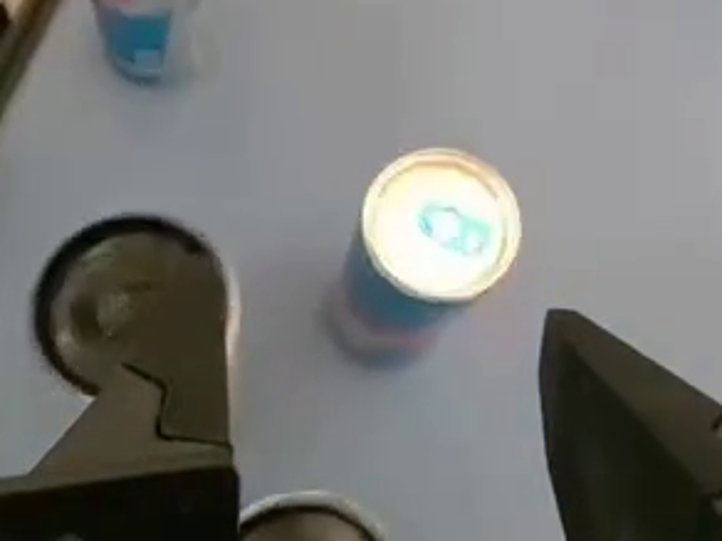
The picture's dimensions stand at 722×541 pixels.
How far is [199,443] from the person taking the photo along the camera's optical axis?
7.0 cm

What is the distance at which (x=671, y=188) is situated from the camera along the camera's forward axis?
1.401ft

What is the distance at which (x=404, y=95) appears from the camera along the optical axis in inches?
16.81

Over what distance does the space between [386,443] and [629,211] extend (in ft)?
0.580

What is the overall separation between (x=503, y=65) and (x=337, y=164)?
0.370 ft

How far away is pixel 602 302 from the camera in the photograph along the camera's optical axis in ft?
1.319

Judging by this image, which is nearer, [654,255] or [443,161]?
[443,161]

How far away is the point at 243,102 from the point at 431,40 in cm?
11.1

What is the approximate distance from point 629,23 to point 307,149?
0.207 meters

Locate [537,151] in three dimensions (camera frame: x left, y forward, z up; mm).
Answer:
(-94, 425, 64)

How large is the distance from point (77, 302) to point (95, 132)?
0.662ft

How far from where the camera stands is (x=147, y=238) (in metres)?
0.233

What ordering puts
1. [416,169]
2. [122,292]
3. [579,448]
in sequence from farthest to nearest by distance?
1. [416,169]
2. [122,292]
3. [579,448]

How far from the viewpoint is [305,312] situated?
38.3 centimetres

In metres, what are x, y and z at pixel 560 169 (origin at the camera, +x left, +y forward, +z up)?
(-0.106, 0.423, 0.054)

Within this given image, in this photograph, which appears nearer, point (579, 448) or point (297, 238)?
point (579, 448)

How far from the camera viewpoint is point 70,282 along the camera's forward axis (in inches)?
8.84

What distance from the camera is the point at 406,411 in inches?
14.73

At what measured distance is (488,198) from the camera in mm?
271

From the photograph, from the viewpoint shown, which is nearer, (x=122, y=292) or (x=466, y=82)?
(x=122, y=292)

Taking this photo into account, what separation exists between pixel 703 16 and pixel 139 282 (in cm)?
38.9

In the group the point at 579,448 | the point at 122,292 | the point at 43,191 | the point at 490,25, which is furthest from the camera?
the point at 490,25

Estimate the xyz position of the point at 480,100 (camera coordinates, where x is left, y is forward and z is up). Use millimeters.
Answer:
(-65, 431, 93)
